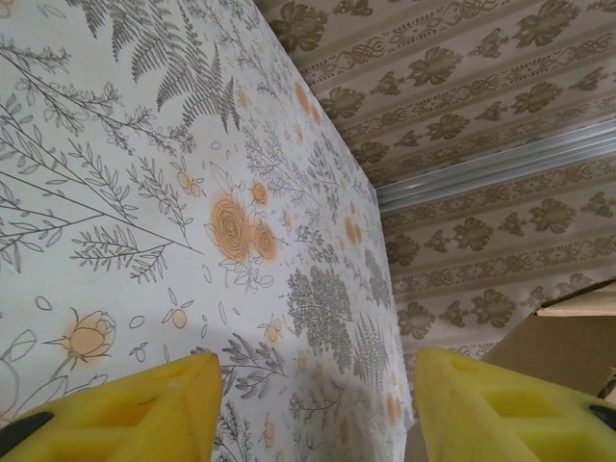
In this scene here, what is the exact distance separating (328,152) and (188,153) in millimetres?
306

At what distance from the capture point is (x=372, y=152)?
0.67 meters

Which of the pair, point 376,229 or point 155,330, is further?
point 376,229

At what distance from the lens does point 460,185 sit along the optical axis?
2.400ft

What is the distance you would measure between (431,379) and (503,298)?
0.65m

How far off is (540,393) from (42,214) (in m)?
0.16

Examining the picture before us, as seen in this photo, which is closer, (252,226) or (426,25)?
(252,226)

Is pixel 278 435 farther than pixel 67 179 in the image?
Yes

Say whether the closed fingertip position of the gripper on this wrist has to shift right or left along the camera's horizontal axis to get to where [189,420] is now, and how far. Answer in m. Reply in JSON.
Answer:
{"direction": "left", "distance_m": 0.025}

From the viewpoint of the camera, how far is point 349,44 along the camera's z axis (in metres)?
0.46

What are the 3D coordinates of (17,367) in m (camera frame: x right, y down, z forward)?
(-0.091, 0.042, 0.116)

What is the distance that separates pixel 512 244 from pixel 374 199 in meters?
0.26

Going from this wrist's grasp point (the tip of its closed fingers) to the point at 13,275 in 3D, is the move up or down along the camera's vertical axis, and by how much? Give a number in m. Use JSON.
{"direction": "up", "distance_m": 0.020}

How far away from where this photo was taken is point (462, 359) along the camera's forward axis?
0.08 m

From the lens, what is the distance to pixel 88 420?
0.211ft

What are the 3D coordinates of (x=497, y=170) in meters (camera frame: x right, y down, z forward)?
(0.351, -0.115, 0.704)

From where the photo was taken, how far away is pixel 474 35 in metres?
0.46

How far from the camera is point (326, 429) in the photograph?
30.0 centimetres

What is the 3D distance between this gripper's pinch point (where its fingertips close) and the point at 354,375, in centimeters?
32.0

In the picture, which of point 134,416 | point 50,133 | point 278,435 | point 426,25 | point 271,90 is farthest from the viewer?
point 426,25

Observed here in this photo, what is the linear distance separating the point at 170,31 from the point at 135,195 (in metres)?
0.12

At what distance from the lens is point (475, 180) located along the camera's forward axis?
28.36 inches

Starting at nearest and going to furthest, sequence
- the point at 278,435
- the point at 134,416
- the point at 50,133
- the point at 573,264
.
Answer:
1. the point at 134,416
2. the point at 50,133
3. the point at 278,435
4. the point at 573,264

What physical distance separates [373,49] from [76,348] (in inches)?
18.17

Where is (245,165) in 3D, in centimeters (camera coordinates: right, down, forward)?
(-4.9, -5.0, 28.4)

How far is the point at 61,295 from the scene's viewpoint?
0.436ft

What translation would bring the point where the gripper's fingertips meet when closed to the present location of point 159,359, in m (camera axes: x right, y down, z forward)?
(-0.069, 0.023, 0.072)
